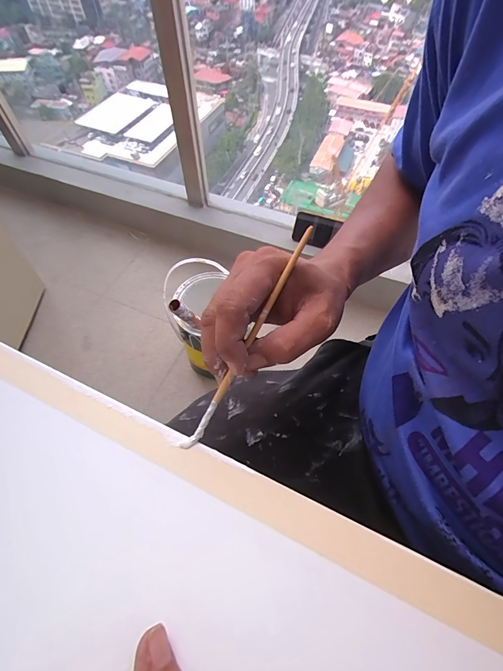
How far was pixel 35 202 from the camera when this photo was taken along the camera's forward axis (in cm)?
115.8

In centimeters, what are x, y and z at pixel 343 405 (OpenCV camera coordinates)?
(9.1, 6.9, 31.1)

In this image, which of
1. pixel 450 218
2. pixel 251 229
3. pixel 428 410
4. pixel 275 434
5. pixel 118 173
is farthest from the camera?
pixel 118 173

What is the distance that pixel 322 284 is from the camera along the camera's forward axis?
22.7 cm

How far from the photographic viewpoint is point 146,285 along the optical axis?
932 mm

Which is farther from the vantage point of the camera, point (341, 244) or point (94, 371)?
point (94, 371)

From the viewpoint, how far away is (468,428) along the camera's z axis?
20.2cm

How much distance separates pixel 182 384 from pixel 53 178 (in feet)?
2.754

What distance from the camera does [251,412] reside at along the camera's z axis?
0.292m

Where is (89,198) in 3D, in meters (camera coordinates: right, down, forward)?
(-0.519, -0.440, 1.008)

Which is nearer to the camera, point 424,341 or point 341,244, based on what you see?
point 424,341

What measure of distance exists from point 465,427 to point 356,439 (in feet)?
0.355

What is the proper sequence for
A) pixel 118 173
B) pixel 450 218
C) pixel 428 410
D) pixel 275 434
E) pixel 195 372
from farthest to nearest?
1. pixel 118 173
2. pixel 195 372
3. pixel 275 434
4. pixel 428 410
5. pixel 450 218

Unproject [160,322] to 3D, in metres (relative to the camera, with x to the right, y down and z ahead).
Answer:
(-0.248, -0.035, 0.857)

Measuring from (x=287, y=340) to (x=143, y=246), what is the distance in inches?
36.89

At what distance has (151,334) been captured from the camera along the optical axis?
2.737 feet

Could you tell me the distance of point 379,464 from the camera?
268mm

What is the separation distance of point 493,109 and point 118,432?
0.974 feet

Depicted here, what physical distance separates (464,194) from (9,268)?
105.4cm

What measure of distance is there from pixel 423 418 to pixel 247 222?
792mm

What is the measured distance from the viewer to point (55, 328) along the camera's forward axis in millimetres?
830

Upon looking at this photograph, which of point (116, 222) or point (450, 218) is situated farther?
point (116, 222)

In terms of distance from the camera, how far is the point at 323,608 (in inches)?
8.25
